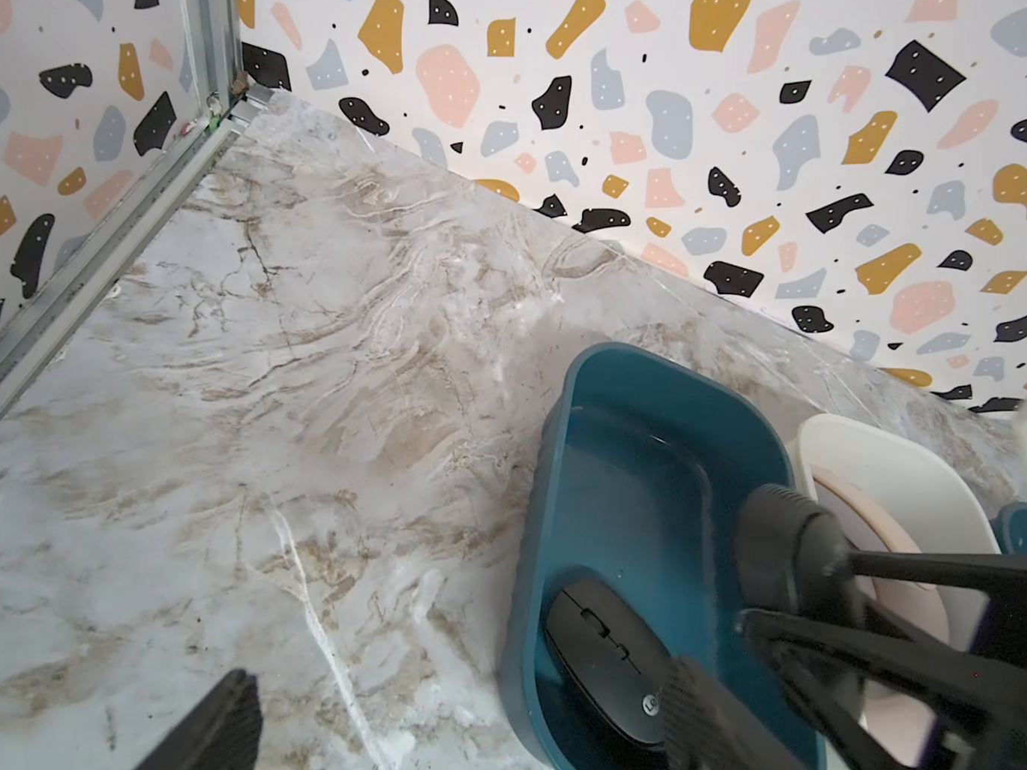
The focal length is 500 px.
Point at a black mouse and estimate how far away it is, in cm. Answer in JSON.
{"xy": [608, 651], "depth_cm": 27.8}
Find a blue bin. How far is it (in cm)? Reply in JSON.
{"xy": [658, 450], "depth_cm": 38.2}
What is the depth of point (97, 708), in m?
0.23
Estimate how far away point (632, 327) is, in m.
0.44
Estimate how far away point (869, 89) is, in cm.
36.7
